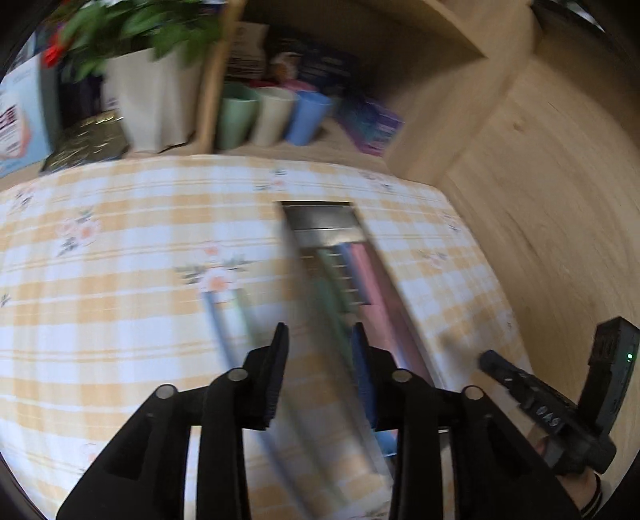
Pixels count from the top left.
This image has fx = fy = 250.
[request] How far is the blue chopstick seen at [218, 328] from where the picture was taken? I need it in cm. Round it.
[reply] 19 centimeters.
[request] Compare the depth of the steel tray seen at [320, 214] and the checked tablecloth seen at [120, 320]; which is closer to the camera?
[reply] The checked tablecloth.
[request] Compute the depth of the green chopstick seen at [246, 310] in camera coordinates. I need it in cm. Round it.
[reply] 21 centimeters.
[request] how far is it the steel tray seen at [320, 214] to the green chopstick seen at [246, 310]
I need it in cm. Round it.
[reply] 14 centimeters.
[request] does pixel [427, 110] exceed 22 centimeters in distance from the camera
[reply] Yes.
